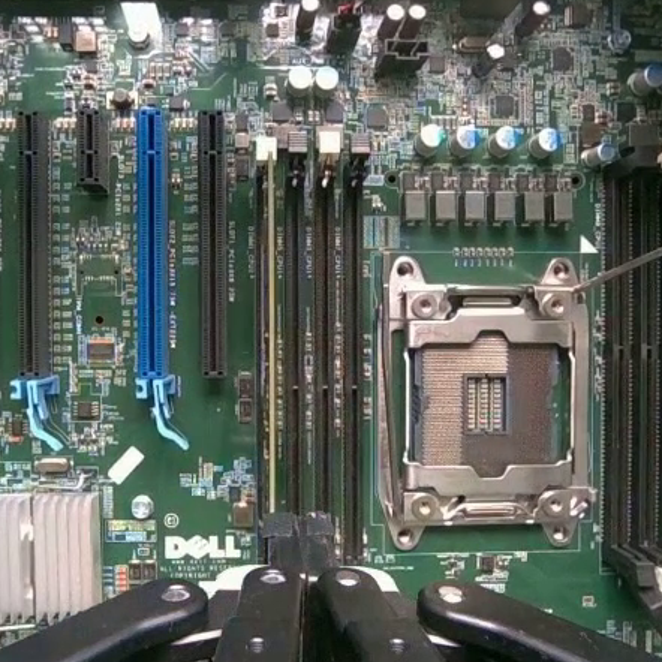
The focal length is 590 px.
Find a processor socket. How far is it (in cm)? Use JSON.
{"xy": [486, 402], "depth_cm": 20.9}
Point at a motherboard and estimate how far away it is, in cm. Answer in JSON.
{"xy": [107, 270], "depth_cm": 20.7}
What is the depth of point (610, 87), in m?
0.211
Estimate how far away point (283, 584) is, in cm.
10.8
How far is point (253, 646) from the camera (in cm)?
8.5
